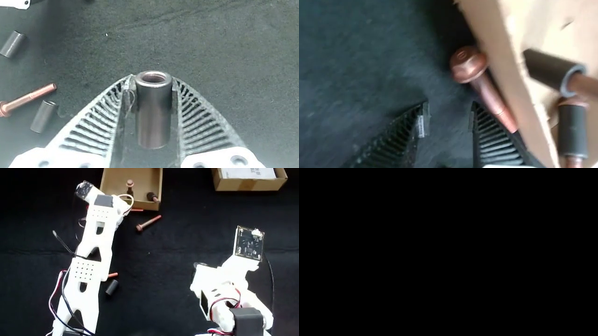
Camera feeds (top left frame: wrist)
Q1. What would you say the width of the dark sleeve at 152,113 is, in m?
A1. ~0.018m.

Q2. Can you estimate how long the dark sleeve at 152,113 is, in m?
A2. ~0.042m.

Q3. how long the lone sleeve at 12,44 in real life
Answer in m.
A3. ~0.034m.

